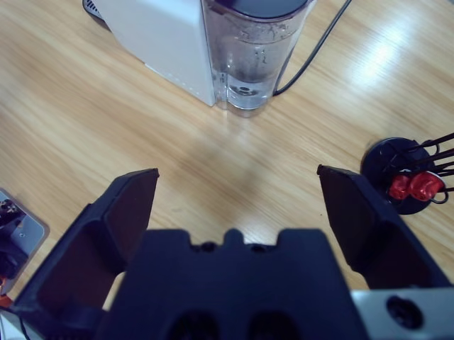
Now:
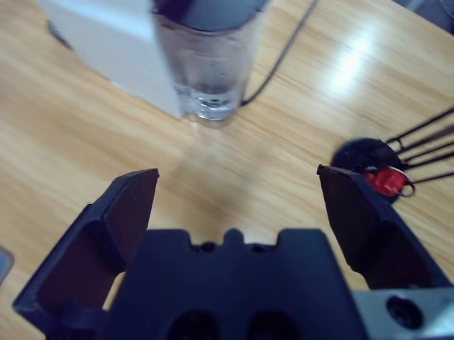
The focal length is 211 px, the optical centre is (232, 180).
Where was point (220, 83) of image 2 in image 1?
[258, 72]
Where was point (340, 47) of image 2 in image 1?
[379, 39]
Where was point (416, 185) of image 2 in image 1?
[449, 192]
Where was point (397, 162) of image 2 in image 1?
[433, 167]
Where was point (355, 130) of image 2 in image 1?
[389, 129]
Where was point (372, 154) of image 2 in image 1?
[406, 156]
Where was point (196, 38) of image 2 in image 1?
[245, 24]
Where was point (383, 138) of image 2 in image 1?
[419, 140]
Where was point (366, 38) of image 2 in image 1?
[406, 31]
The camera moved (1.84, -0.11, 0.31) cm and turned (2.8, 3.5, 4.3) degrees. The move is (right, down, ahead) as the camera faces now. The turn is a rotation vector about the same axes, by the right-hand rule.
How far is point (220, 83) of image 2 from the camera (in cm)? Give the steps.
In image 1: (258, 72)
Lens distortion: small
With the camera's turn undone = (258, 72) rotated by (-2.8, -3.5, -4.3) degrees = (237, 84)
Shift in x = 237 - 220 = 17 px
Pixels from centre = 237 - 232 = 5 px
Depth = (focal length × move right - pixels from centre × move ahead) / shift = (211 × 1.84 - 5 × 0.31) / 17 = (388.24 - 1.55) / 17 = 386.69 / 17 = 22.7 cm
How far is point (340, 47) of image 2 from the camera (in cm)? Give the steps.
In image 1: (379, 39)
Lens distortion: small
With the camera's turn undone = (379, 39) rotated by (-2.8, -3.5, -4.3) degrees = (347, 49)
Shift in x = 347 - 340 = 7 px, too small to triangulate
Depth by eye ≈ 35.9 cm
